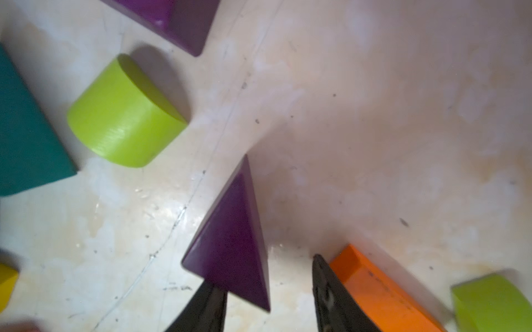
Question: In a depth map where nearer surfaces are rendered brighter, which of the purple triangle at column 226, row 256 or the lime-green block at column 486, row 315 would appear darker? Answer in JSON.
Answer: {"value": "the lime-green block"}

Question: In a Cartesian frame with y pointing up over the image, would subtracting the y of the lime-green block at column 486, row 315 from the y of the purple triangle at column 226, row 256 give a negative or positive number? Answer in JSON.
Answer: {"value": "positive"}

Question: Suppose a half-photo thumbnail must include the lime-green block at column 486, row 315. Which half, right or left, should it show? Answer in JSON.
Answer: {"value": "right"}

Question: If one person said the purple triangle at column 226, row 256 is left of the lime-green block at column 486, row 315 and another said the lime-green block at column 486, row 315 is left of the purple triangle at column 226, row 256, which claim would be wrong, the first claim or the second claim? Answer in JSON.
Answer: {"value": "the second claim"}

